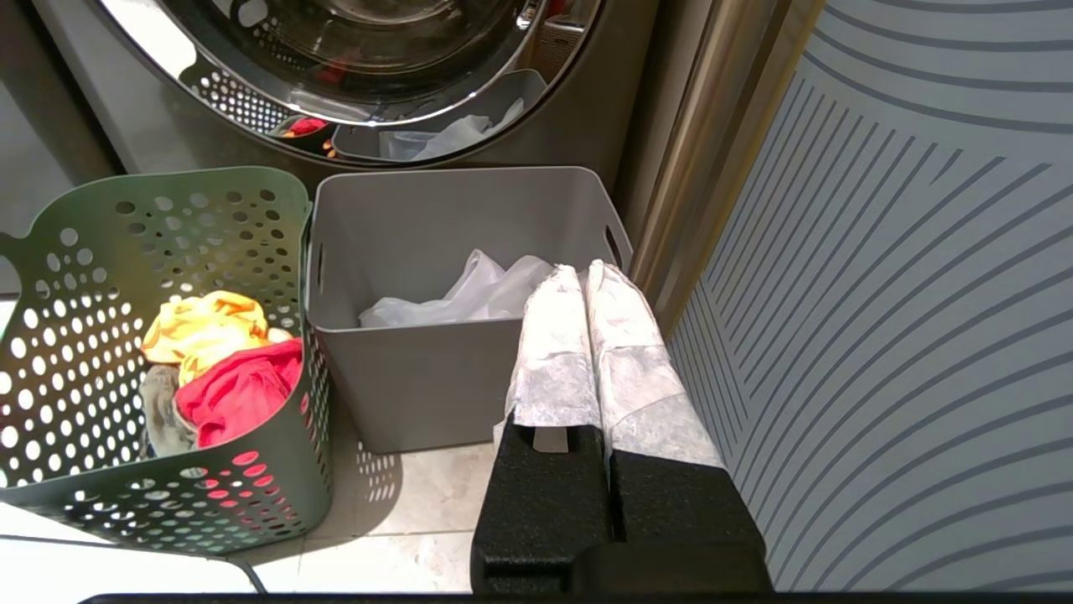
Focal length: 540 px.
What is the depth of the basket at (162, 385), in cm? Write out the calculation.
True span ~ 41.2 cm
Edge pixels: (159, 175), (166, 549)
Apparent span = sqrt((166 - 159)**2 + (549 - 175)**2) = 374 px
Depth = focal length * true span / apparent span = 540 * 41.2 / 374 = 59.5 cm
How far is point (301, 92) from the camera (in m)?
0.628
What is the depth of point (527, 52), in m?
0.605
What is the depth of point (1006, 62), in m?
0.185
